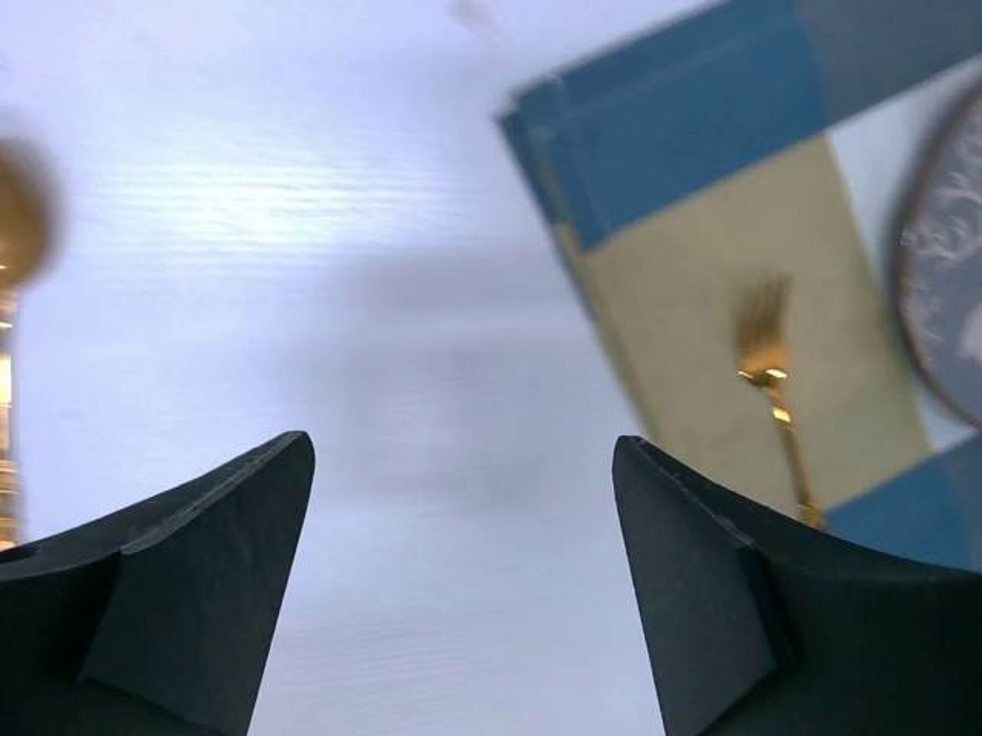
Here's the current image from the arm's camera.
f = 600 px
Suppose you tipped the photo onto its side so its top edge faced right. Which of the gold spoon at x=25, y=218 or the gold fork at x=761, y=345 would sit nearer the right edge?

the gold spoon

If the photo were cut vertically halfway between the gold spoon at x=25, y=218 and the gold fork at x=761, y=345, would the gold spoon at x=25, y=218 be on the right or left piece?

left

To place a caption next to the gold fork at x=761, y=345 inside the gap between the gold fork at x=761, y=345 and the gripper, should it sit to the left or right of the gold fork at x=761, y=345?

left

